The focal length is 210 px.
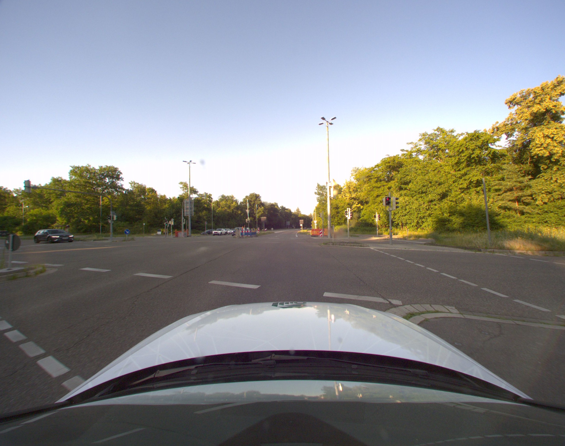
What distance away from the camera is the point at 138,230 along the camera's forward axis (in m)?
52.1

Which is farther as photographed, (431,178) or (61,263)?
(431,178)

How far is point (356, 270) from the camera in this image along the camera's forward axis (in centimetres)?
674

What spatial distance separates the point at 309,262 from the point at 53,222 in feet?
286

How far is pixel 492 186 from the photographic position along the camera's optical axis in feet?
107

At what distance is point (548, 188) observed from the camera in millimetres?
25553

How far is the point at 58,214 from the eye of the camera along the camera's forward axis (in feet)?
198

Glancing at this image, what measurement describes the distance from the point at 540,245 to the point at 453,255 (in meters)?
3.73

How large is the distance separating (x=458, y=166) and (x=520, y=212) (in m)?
11.3

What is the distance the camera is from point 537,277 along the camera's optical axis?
17.9ft

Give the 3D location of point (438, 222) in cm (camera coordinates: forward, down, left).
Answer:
(3023, 11, -2169)

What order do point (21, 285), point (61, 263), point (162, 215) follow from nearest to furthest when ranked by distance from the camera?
point (21, 285)
point (61, 263)
point (162, 215)

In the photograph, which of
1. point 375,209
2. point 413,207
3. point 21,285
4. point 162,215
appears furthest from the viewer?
point 162,215

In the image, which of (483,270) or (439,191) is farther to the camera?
(439,191)

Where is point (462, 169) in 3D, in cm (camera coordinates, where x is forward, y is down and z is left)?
(3487, -845, -2911)

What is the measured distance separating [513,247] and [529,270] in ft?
14.4

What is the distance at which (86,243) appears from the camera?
74.2 feet

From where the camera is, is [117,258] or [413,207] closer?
[117,258]

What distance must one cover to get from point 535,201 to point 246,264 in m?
38.5

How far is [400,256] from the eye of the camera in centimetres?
912

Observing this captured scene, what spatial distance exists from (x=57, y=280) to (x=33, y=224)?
90017mm

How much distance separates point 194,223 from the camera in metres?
64.7

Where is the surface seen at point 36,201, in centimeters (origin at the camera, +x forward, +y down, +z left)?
(7775, -723, 9175)
